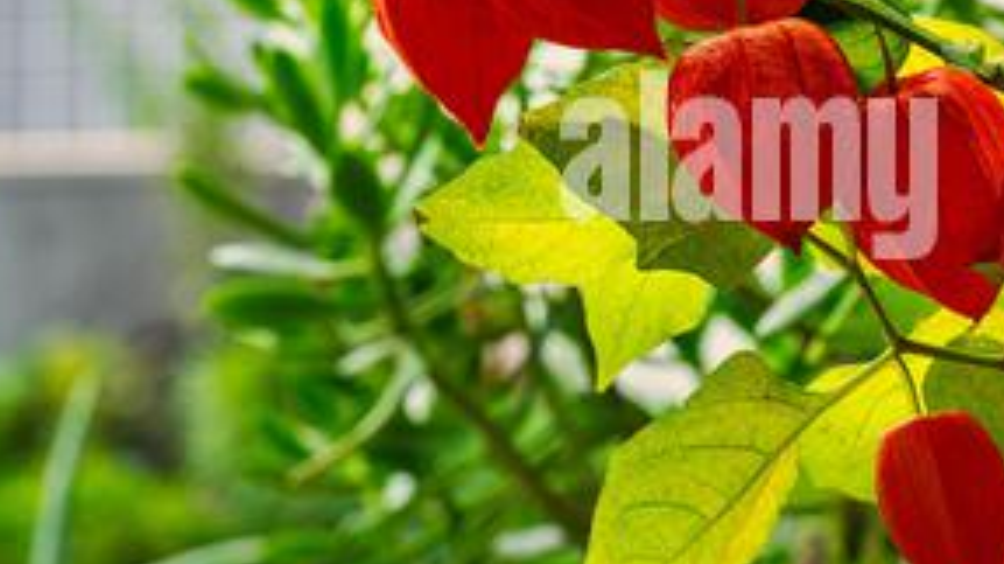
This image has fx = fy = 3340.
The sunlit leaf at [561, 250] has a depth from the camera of 28.5 in.
